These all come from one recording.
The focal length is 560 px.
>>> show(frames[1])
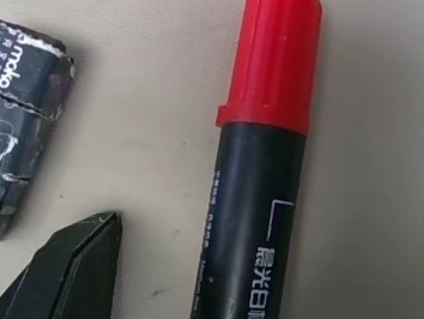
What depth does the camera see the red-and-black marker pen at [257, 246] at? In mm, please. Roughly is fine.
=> 107 mm
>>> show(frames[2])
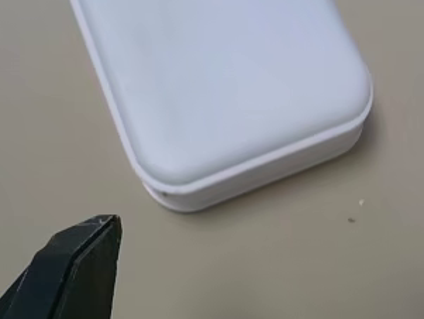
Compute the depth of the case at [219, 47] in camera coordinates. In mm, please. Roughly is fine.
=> 196 mm
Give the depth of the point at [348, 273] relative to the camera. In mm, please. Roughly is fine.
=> 191 mm
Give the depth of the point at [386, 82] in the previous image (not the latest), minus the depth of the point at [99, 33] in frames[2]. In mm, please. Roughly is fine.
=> -71 mm
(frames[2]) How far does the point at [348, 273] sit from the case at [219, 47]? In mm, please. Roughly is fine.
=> 91 mm
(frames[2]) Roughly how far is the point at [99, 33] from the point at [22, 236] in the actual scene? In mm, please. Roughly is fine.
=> 78 mm
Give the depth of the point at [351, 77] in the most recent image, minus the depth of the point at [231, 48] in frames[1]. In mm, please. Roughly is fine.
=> 65 mm
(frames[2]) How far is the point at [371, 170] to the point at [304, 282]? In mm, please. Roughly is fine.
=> 49 mm
